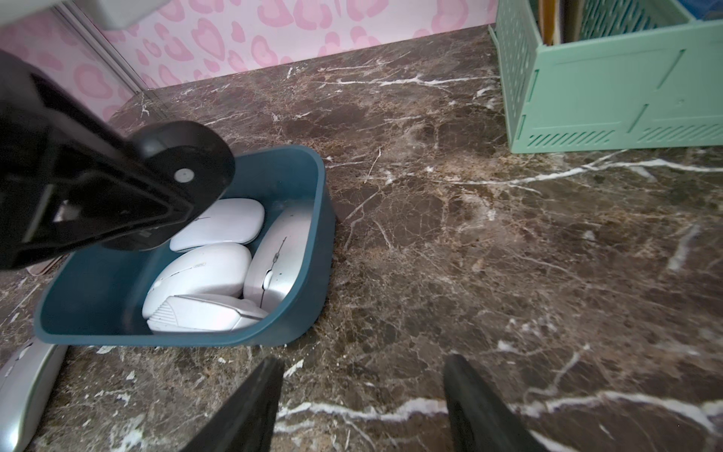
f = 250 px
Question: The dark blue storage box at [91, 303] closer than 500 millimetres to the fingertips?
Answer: Yes.

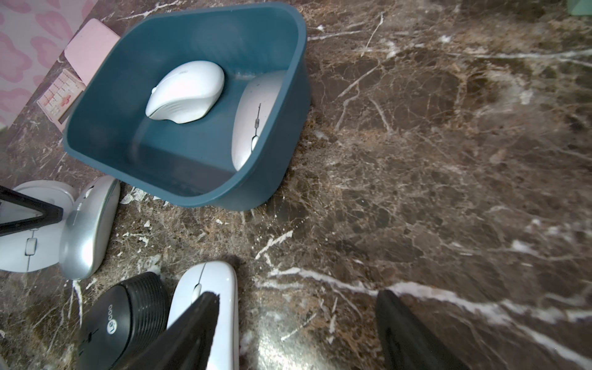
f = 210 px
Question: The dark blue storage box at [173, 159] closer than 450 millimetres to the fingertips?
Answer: Yes.

